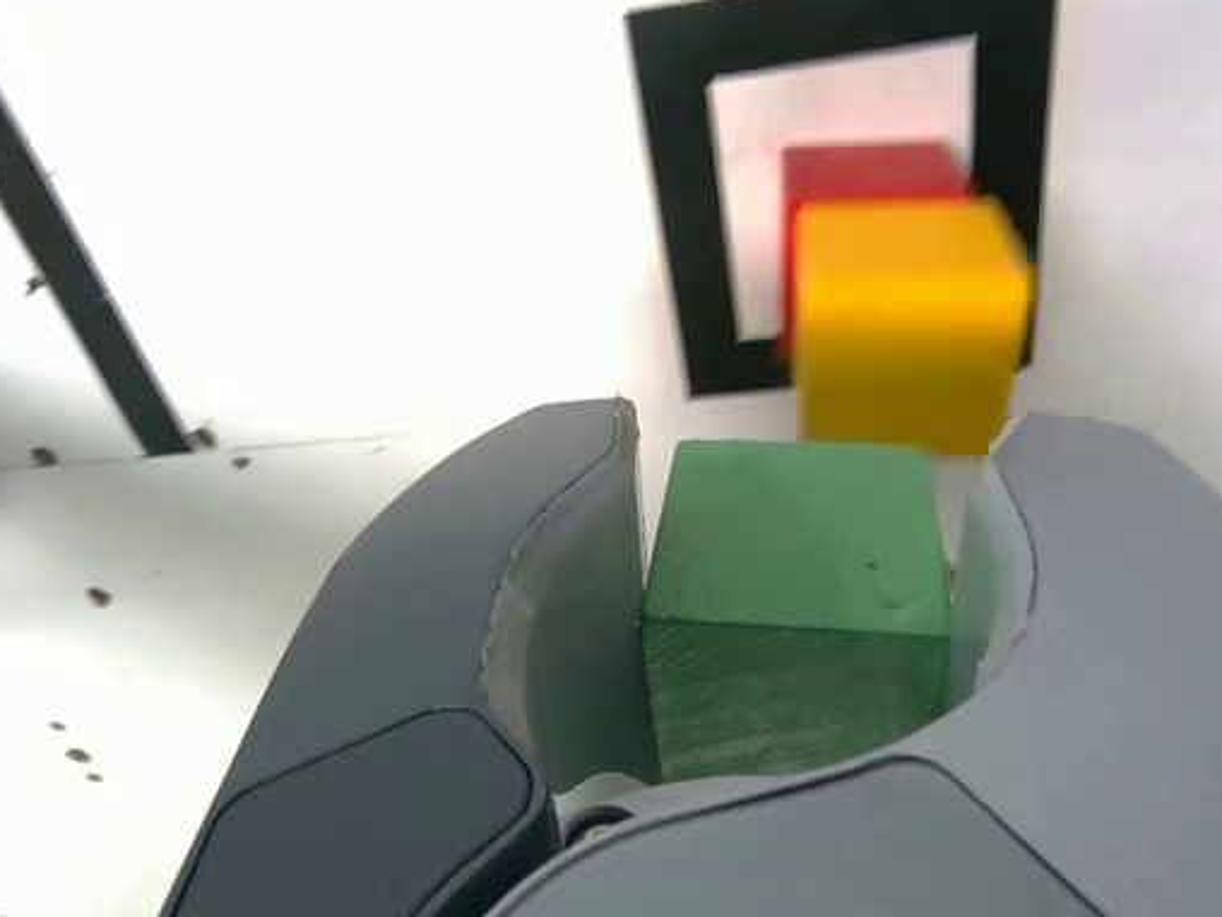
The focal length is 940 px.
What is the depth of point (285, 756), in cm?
7.4
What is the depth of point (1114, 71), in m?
0.21
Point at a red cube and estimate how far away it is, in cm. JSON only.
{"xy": [862, 174], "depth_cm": 21.2}
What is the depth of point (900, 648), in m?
0.11
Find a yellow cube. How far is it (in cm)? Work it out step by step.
Pixel: (908, 318)
Edge pixels: (795, 322), (1028, 330)
Size in pixels = √((1028 - 795)² + (330 - 322)²) = 233 px
Physical size ≈ 4.2 cm
Depth = focal length × physical size / size in pixels = 940 × 4.2 / 233 = 16.9 cm
